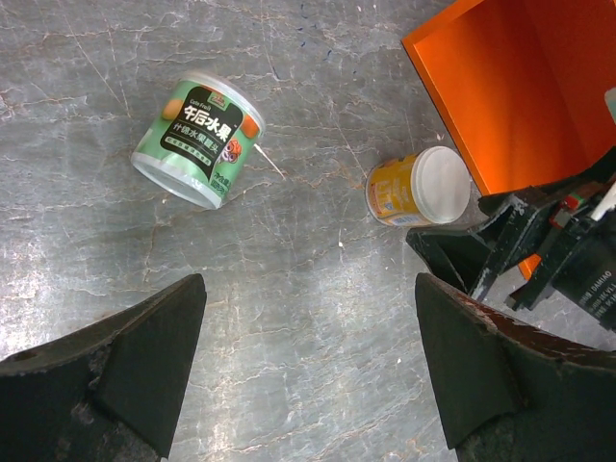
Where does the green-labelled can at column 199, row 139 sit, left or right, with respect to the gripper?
left
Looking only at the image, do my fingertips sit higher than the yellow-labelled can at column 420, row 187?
no
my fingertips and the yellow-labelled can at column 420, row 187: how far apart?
about 0.193 m
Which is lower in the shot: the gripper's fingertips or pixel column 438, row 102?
the gripper's fingertips
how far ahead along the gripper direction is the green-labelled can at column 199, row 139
about 0.108 m
